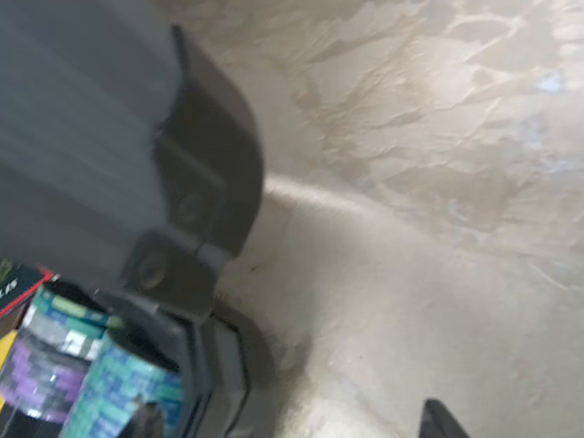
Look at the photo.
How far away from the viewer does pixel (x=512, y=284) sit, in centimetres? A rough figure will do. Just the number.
14
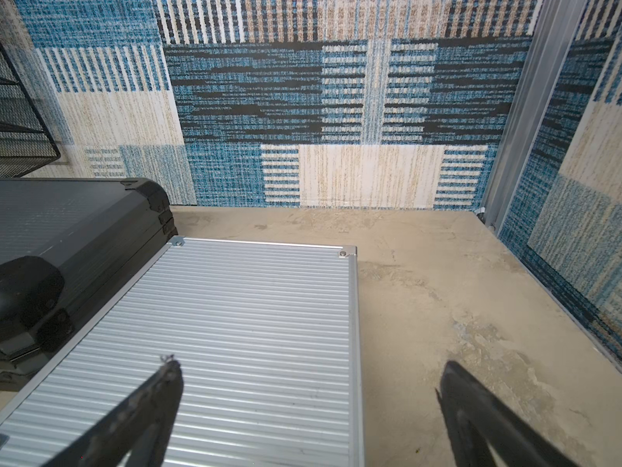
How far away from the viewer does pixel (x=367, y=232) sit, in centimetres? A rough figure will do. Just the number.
43
